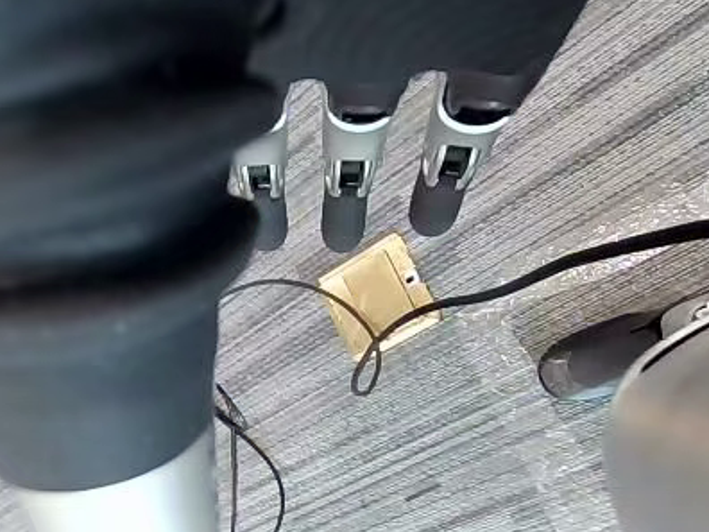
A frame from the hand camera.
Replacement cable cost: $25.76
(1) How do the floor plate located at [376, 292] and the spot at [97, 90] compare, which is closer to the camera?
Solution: the spot at [97, 90]
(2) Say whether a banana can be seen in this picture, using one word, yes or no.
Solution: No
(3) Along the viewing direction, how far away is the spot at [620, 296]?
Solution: 57.4 centimeters
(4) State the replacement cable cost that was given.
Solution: $25.76
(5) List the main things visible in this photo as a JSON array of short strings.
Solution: ["robot fingers", "black cable", "square brass-coloured plate", "striped grey carpet", "clear plastic sheet or tape"]
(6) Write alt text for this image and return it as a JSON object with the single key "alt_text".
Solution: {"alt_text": "Robot fingers above a grey striped floor, with a looped black cable lying across a square gold-coloured plate."}
